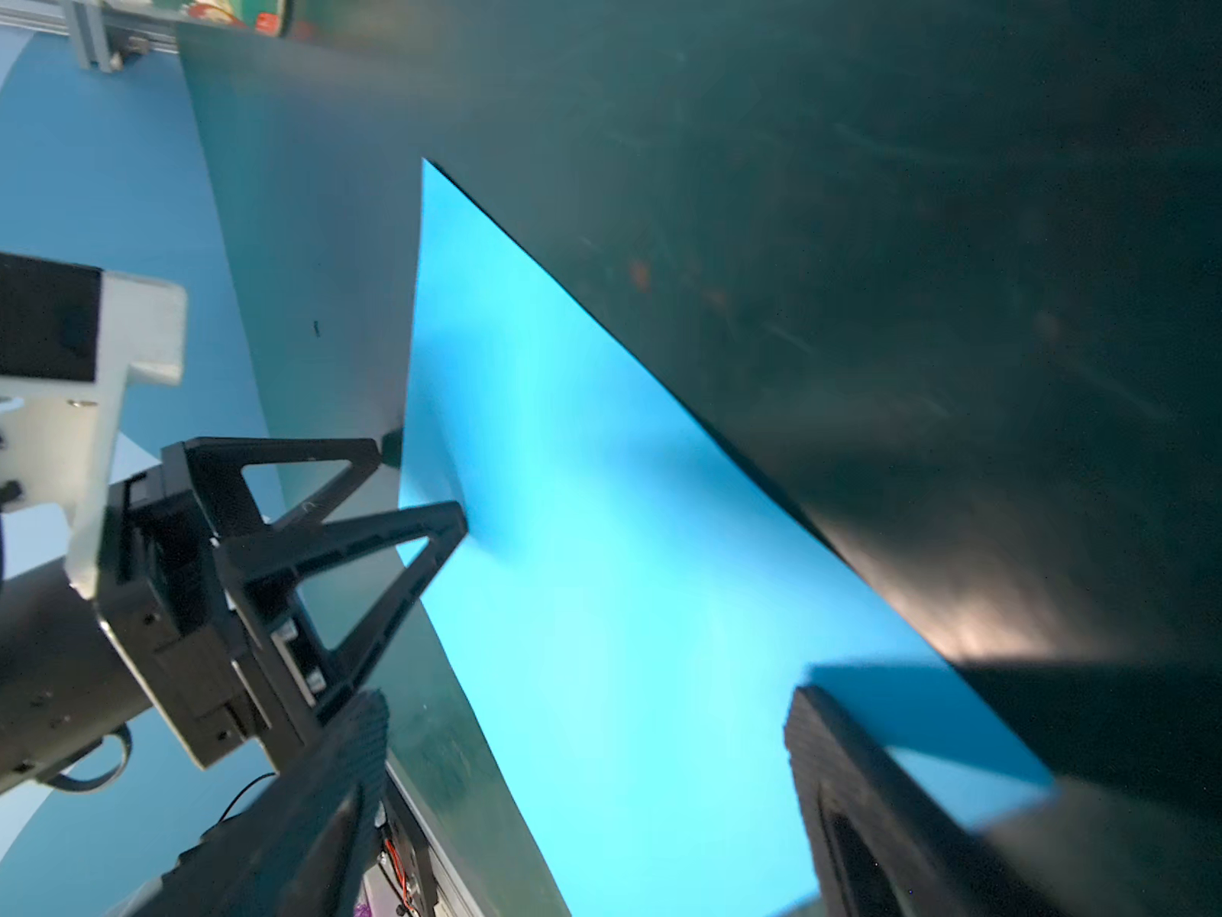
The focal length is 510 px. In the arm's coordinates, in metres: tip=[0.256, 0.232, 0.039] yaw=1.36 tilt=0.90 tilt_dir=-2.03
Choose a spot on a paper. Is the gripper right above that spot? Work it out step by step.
Paper: pixel (638, 594)
Spot straight below the gripper: (689, 643)
Offset right in the image ≈ -0.015 m
Offset up in the image ≈ 0.004 m
Image right, in the arm's axes = (cos(yaw), sin(yaw)) = (cos(1.36), sin(1.36)) = (0.209, 0.978)
Image up, in the arm's axes = (-sin(yaw), cos(yaw)) = (-0.978, 0.209)
Move = offset right * image right + offset up * image up = -0.015 * (0.209, 0.978) + 0.004 * (-0.978, 0.209) = (-0.007, -0.014) m
Target = tip + move = (0.256, 0.232) + (-0.007, -0.014) = (0.249, 0.218) m
Length of the move = sqrt((-0.007)^2 + (-0.014)^2) = 0.016 m
Lined up (within 0.02 m)? 0.016 < 0.02, so yes
